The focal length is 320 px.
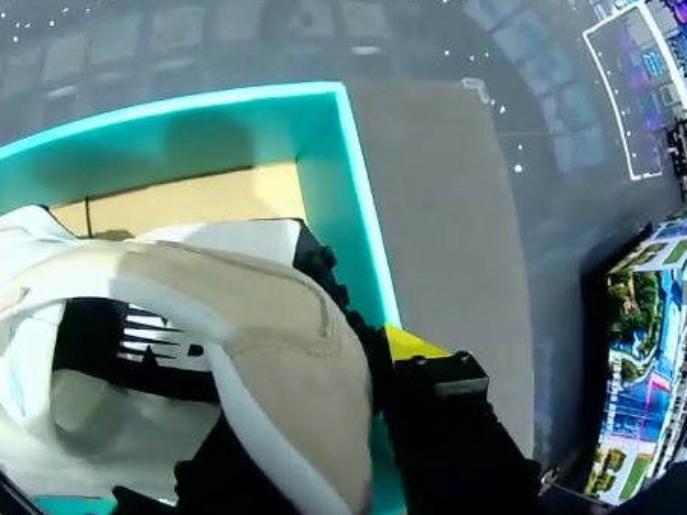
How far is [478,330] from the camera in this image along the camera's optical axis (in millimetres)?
374

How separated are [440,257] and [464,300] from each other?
6.4cm

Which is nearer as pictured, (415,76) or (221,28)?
(221,28)

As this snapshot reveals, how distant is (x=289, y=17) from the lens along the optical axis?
29.9 centimetres

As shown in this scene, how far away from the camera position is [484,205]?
37.8 centimetres

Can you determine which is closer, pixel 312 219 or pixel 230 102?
pixel 230 102

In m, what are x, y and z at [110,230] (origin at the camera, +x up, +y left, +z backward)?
(0.016, 0.216, -0.241)

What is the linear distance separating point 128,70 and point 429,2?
432 mm

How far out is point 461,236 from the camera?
0.367 metres

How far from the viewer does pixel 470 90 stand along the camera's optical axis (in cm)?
37.9

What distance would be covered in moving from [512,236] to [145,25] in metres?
0.540

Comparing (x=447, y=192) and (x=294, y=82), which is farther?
(x=447, y=192)

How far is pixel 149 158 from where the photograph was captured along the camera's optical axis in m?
0.194

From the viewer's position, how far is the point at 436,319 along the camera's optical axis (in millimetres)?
355

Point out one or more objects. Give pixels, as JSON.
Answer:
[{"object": "shoe", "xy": [215, 318]}]

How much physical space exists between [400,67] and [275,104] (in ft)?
0.837

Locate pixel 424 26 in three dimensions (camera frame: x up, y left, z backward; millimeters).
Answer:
(322, -114, -359)

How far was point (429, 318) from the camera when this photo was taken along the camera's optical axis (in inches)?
13.86
